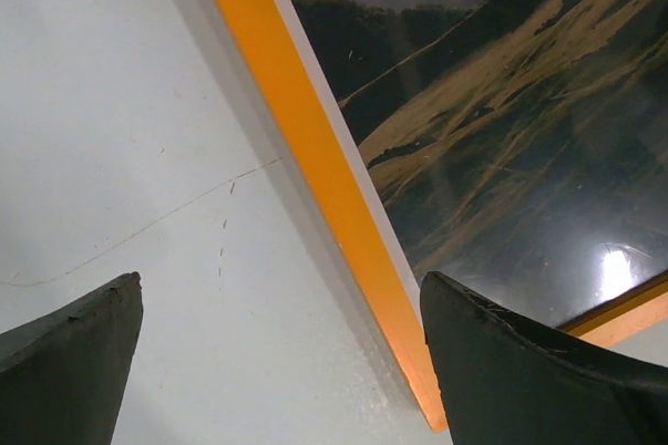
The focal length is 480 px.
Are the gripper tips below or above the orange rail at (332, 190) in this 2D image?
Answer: below
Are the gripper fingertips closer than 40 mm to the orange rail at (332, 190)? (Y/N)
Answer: N
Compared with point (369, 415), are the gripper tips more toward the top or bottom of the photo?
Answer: top
